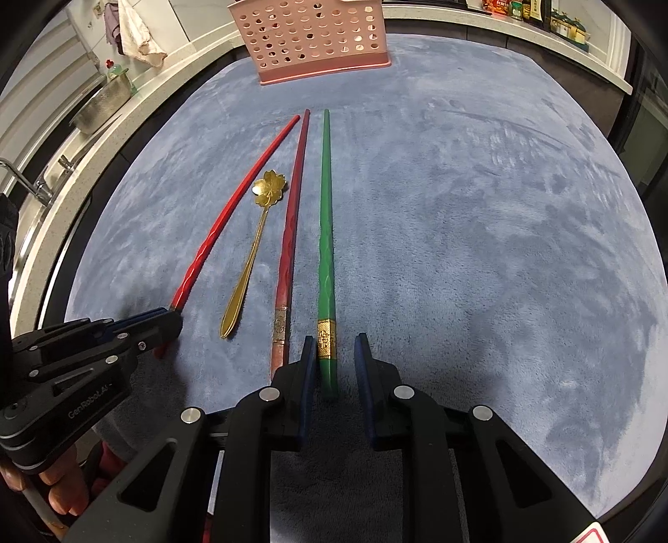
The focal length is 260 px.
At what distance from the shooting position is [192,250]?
17.3cm

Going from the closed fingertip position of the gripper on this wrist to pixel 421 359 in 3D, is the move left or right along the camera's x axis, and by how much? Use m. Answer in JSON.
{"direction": "right", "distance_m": 0.039}

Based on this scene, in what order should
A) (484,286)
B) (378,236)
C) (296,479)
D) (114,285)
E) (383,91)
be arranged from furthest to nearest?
(383,91) > (114,285) > (378,236) > (484,286) > (296,479)

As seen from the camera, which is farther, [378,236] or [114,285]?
[114,285]

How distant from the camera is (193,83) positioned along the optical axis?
424 millimetres

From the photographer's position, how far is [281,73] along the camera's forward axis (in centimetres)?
26.4

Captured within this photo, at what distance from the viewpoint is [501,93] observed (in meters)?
0.191

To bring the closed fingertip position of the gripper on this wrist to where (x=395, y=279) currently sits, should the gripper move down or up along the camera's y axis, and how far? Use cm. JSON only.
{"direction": "up", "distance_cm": 3.7}

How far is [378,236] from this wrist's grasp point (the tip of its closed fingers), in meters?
0.068

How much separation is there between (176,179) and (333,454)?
27.9cm

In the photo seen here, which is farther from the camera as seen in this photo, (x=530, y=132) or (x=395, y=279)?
(x=530, y=132)

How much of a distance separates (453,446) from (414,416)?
0.76 inches

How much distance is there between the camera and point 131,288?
0.576ft

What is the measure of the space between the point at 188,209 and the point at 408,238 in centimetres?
18.3

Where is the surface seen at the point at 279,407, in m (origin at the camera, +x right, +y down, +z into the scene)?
(-0.018, 0.039, 0.073)

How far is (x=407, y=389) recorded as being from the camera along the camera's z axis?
0.077 metres

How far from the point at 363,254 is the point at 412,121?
0.449 feet

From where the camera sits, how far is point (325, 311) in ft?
0.428

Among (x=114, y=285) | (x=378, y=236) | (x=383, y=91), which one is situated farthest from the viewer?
(x=383, y=91)

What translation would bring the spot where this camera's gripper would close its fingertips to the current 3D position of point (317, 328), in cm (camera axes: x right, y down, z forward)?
(-1.1, -1.2, 0.1)

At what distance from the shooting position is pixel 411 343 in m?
0.118

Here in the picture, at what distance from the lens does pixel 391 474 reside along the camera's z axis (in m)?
0.093

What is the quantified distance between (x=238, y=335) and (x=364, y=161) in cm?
14.4

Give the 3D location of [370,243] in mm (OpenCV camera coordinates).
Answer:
(20, -21, 144)

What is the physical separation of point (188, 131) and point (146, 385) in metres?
0.320

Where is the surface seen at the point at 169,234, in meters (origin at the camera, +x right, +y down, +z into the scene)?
(-0.144, -0.041, 0.188)
